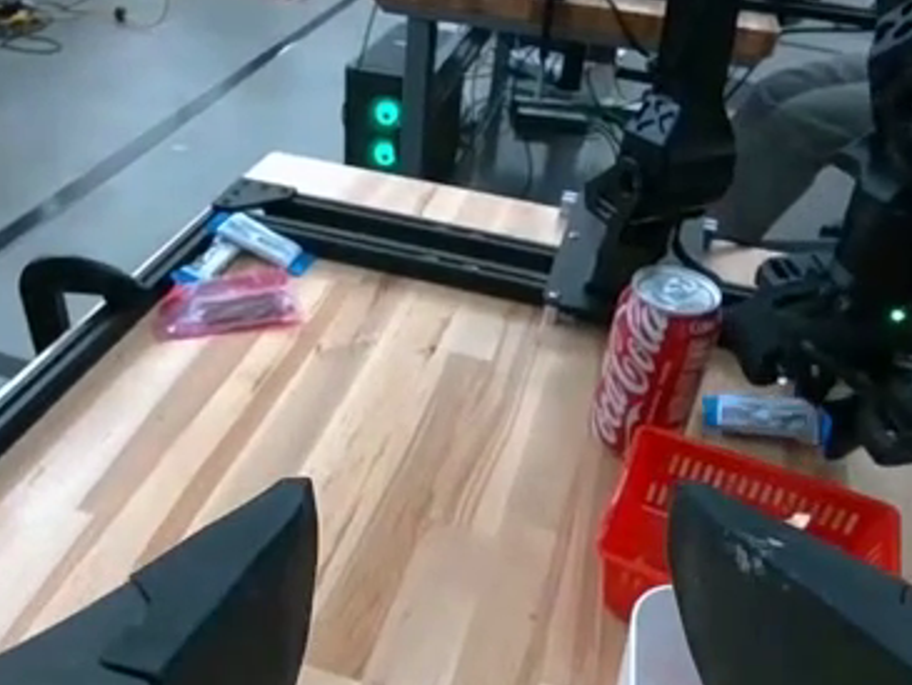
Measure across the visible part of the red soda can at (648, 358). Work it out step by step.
Real size ≈ 6.0 cm
Edges: (608, 348), (703, 372)
Size in the image = √((703 − 608)² + (372 − 348)²) = 98 px
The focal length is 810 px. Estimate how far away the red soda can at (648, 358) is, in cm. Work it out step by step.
Distance from the camera = focal length × real size / size in the image = 810 × 6.0 / 98 = 49.6 cm
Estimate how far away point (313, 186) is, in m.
0.823
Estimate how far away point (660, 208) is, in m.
0.607
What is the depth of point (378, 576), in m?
0.472
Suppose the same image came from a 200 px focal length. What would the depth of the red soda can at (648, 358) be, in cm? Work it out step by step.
Distance from the camera = focal length × real size / size in the image = 200 × 6.0 / 98 = 12.2 cm
